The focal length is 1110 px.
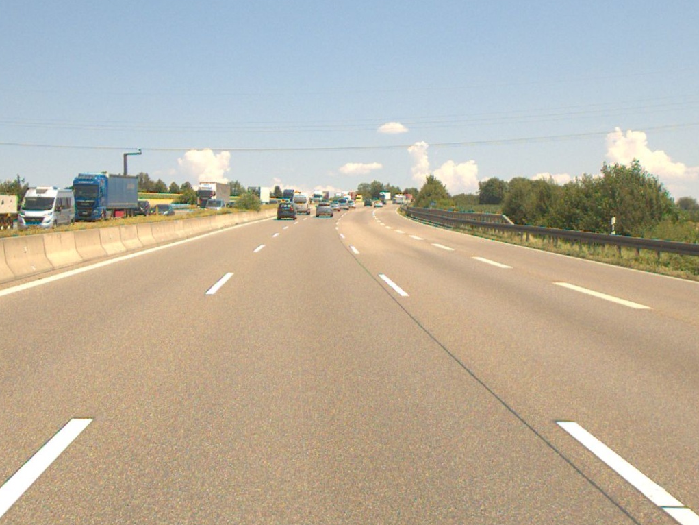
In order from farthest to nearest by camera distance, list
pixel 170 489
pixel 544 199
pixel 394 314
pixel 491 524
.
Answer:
pixel 544 199, pixel 394 314, pixel 170 489, pixel 491 524

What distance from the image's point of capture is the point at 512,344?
13.1 metres

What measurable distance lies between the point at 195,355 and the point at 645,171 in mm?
43116

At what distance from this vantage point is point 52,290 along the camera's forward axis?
20.1m

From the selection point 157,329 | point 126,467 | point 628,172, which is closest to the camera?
point 126,467

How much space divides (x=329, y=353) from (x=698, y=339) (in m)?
4.94

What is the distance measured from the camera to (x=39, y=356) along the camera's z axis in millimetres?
11388

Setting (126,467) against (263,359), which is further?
(263,359)

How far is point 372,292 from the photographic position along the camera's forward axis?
20710 millimetres

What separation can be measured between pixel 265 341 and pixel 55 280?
1090cm

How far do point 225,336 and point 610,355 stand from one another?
4.50 meters

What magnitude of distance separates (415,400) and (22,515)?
4.13 meters

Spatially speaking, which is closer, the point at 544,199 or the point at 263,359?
the point at 263,359

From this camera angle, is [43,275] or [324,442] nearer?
[324,442]

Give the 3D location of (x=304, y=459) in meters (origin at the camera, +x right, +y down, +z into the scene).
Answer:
(-0.28, 1.18, 7.01)

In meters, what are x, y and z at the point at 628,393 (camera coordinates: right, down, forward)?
(2.41, 1.07, 9.70)

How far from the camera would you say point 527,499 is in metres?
6.05

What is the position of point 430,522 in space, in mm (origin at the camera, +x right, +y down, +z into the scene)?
(405, 1239, 5627)

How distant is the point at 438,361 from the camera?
1130cm

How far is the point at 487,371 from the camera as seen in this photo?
1082 cm

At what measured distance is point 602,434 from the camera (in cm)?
785

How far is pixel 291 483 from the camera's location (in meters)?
6.36

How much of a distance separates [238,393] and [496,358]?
139 inches
